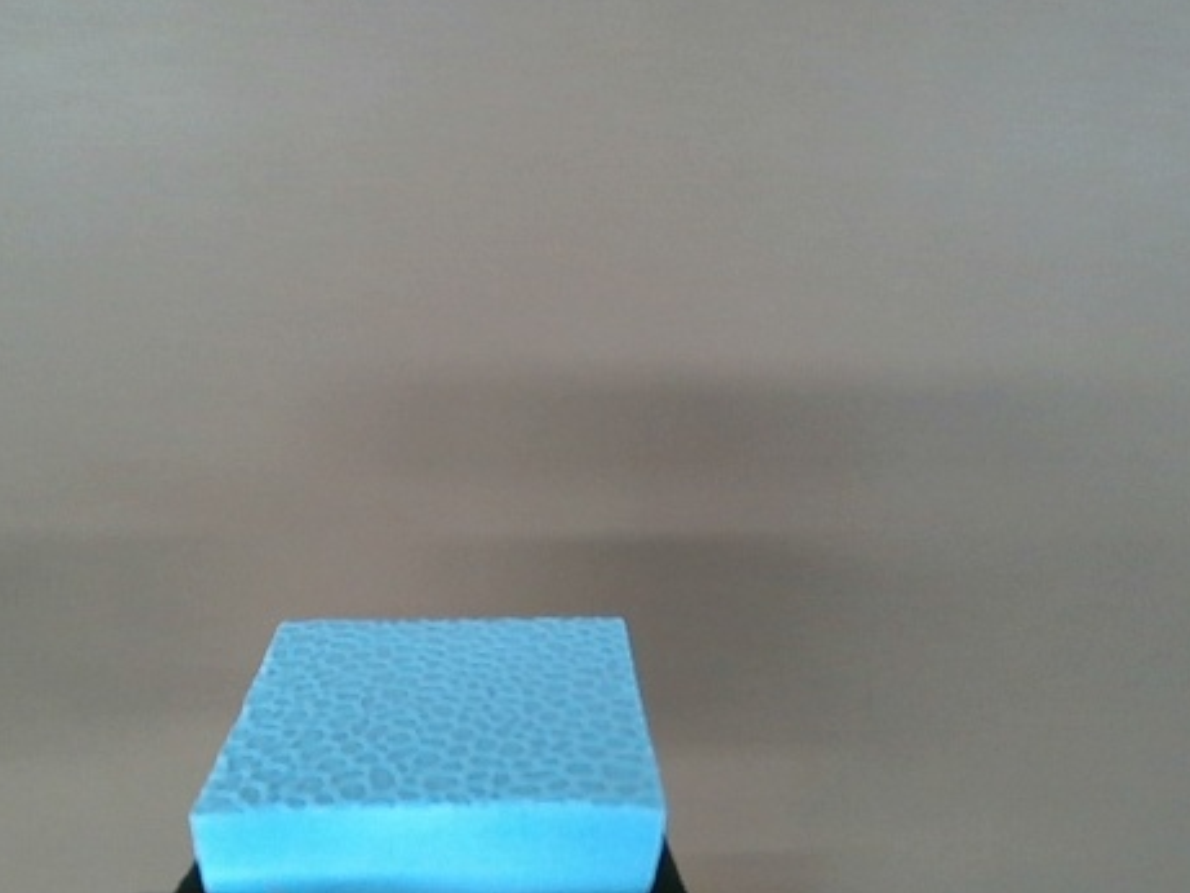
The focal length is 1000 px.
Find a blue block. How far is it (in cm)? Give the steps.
Pixel: (427, 819)
Endpoints: (200, 860), (656, 860)
Size in pixels = 656 - 200 = 456 px
Physical size ≈ 5.7 cm
Depth = focal length * physical size / size in pixels = 1000 * 5.7 / 456 = 12.5 cm
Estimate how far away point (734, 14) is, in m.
0.293
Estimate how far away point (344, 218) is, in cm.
29.8
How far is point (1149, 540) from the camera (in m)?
0.352
